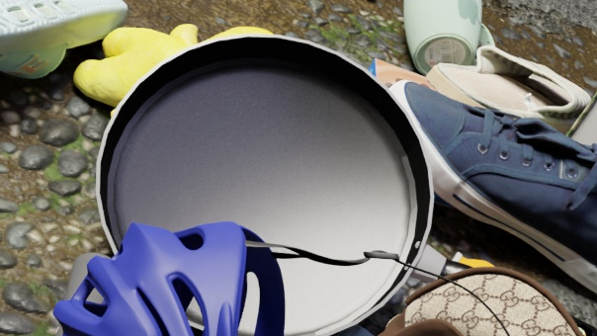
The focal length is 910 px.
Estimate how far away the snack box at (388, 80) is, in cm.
83.6
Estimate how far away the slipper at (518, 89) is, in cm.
89.6
